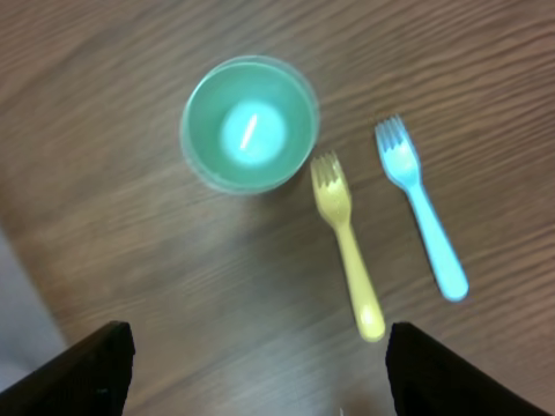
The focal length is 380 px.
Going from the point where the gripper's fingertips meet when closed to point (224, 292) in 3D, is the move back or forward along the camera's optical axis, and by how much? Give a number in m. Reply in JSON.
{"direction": "forward", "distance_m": 0.222}

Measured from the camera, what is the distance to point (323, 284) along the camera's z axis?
31.8 centimetres

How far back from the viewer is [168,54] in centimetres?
28.8

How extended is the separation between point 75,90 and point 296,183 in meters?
0.19

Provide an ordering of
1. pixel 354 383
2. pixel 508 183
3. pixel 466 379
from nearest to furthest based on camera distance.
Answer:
pixel 466 379
pixel 508 183
pixel 354 383

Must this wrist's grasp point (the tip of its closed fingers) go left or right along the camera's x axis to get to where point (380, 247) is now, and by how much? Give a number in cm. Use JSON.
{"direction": "right", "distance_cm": 9.1}

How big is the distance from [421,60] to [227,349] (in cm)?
28.4

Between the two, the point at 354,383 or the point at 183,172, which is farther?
the point at 354,383

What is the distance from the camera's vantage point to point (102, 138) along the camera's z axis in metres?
0.29

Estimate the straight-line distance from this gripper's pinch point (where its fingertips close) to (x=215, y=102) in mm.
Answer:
196

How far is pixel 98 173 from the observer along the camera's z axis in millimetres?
299

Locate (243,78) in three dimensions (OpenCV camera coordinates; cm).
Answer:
(-2.2, -8.4, 24.2)

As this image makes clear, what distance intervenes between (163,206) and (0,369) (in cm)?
21.4

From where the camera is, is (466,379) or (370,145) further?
(370,145)

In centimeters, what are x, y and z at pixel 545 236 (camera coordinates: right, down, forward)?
(21.7, 2.3, 31.7)

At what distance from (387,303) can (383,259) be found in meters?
0.04

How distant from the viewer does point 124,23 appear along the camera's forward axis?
0.28 meters

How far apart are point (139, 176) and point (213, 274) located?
4.01 inches

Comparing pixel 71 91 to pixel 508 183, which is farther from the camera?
pixel 508 183

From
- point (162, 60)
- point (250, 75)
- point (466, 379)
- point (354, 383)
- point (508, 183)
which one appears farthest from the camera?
point (354, 383)

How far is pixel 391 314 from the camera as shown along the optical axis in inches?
12.73

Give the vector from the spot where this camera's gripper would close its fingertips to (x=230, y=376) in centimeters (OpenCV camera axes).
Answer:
(-3.5, 11.3, 23.2)

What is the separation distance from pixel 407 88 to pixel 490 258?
0.15m

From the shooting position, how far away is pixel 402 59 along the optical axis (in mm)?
295

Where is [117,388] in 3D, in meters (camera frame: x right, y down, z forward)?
(-0.038, 0.043, 0.087)

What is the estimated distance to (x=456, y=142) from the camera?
0.30 m

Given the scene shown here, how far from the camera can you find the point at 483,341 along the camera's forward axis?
0.33m
